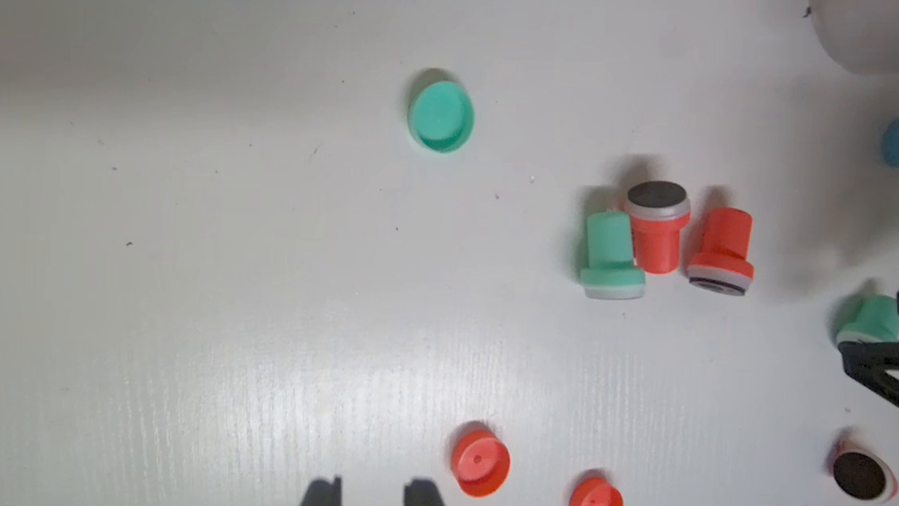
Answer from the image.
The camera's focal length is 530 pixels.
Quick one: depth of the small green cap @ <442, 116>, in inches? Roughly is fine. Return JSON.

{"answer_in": 9}

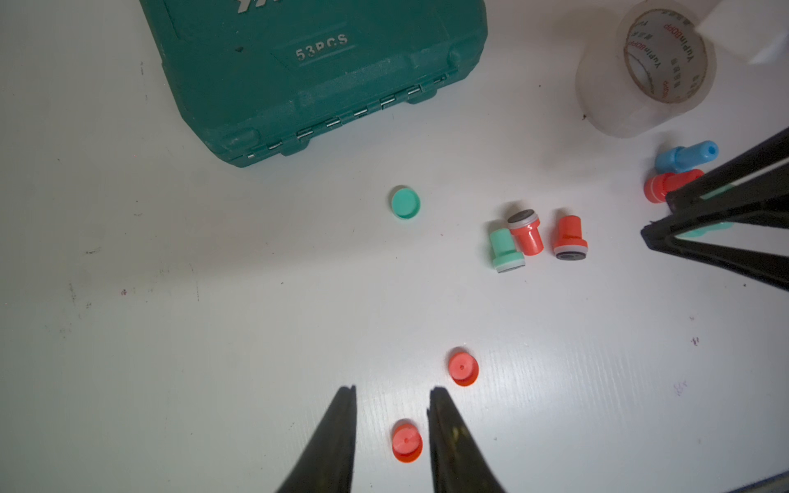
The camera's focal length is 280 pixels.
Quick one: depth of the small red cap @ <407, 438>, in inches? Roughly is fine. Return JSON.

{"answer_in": 9}

